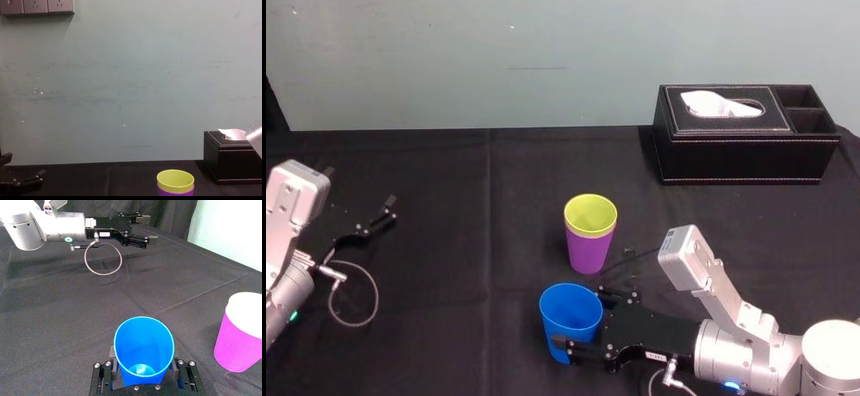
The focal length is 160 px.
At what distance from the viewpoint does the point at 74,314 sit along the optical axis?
0.30 m

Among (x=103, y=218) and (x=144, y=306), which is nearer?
(x=144, y=306)

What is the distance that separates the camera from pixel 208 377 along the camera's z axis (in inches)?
8.17

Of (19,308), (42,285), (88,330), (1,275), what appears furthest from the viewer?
(1,275)

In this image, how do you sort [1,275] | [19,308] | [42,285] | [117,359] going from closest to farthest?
[117,359] < [19,308] < [42,285] < [1,275]

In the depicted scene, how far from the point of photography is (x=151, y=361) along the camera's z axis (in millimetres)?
199

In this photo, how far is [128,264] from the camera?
1.530 feet

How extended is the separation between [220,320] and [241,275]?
0.19 metres

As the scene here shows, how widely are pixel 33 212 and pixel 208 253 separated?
1.579 feet

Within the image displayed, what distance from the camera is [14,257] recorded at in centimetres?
51.2

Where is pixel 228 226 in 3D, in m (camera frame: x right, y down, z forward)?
(0.436, -0.336, 0.723)

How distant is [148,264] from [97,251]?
193mm

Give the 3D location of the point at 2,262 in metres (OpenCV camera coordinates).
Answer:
(-0.396, -0.114, 0.485)

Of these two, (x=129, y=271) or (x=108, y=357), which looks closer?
(x=108, y=357)

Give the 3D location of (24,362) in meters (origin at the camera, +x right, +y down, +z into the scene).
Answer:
(-0.155, 0.090, 0.228)

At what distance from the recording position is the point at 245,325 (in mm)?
162

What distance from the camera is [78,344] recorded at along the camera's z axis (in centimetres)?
25.2

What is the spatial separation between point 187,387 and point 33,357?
0.21 m

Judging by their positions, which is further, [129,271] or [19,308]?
[129,271]

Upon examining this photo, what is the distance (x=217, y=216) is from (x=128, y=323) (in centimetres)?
82.8

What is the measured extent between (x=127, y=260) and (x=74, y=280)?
0.17m

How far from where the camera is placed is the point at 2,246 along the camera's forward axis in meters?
0.59

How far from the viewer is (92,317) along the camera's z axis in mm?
298
